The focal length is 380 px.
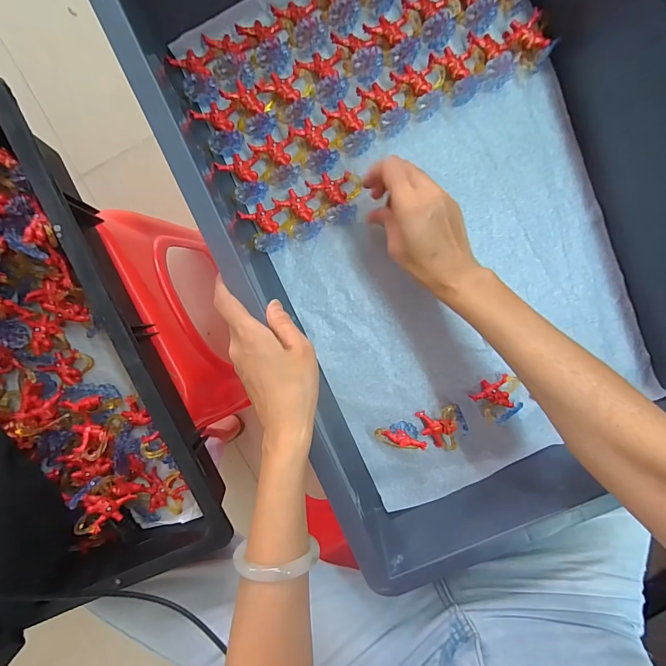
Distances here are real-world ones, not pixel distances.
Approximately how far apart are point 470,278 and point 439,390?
16.6 cm

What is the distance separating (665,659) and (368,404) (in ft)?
3.324

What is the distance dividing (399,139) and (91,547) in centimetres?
57.6

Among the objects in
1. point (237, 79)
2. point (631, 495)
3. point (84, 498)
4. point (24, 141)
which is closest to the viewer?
point (631, 495)

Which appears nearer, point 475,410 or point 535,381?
point 535,381

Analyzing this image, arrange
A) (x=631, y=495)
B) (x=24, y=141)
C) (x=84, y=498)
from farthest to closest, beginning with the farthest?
1. (x=84, y=498)
2. (x=24, y=141)
3. (x=631, y=495)

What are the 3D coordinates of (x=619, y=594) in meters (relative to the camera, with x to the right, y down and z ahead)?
(0.295, 0.270, 0.369)

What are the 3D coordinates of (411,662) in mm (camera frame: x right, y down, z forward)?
(75, 314, 329)

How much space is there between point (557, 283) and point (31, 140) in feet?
1.727

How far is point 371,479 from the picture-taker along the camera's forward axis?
0.447 metres

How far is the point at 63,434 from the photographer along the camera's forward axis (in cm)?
38.6

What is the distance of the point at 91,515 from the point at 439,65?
590 millimetres

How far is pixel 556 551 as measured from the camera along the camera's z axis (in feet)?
1.206

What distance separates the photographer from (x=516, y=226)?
1.447ft

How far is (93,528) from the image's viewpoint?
1.154 feet

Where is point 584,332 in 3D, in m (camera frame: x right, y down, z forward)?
(0.294, 0.003, 0.452)

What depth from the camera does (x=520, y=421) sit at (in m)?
0.452

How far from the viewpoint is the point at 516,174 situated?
0.439 meters

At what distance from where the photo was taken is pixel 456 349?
453 millimetres

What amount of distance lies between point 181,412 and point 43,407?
13.1cm

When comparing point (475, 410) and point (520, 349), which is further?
point (475, 410)

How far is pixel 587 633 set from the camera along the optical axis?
32.2cm

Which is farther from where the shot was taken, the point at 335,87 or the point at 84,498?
the point at 335,87
